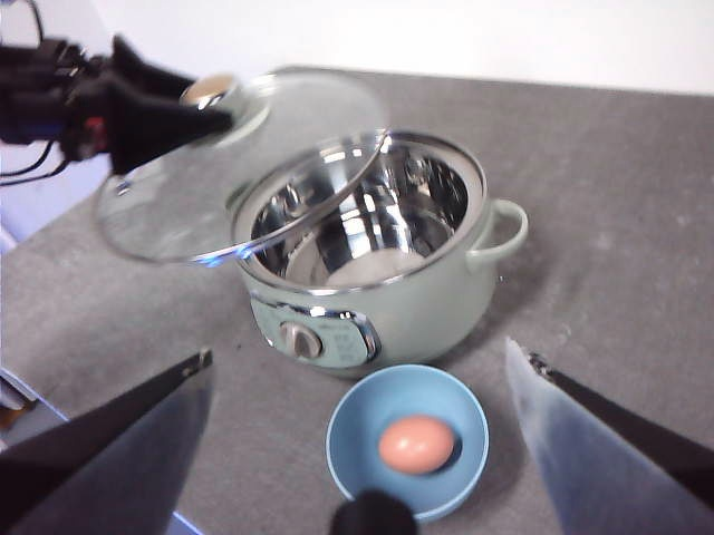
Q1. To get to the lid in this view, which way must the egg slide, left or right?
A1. left

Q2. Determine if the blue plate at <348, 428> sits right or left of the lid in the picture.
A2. right

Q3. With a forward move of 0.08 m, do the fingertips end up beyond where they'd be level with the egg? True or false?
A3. False

